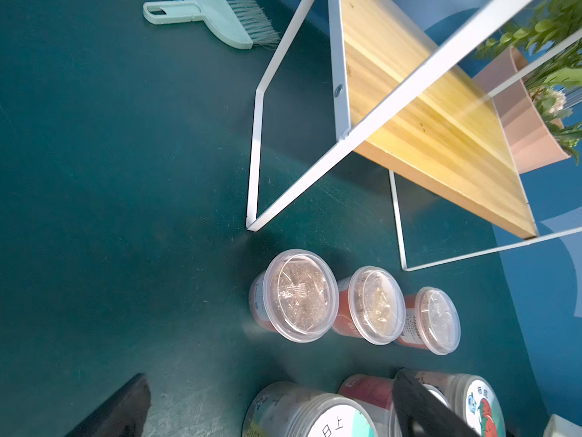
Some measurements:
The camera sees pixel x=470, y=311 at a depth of 481 millimetres.
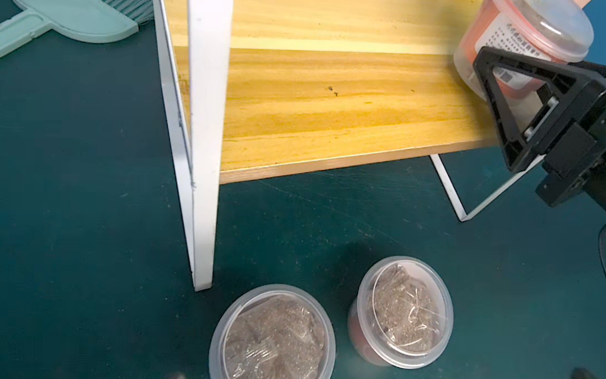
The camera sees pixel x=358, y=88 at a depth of 236 millimetres.
